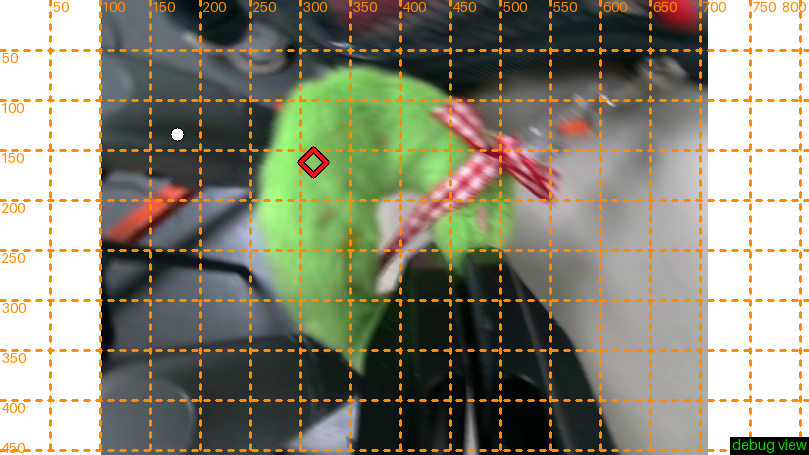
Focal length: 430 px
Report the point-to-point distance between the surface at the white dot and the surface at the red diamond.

About 29.0 cm

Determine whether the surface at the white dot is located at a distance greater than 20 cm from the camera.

Yes

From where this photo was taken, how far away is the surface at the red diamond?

About 8.8 cm

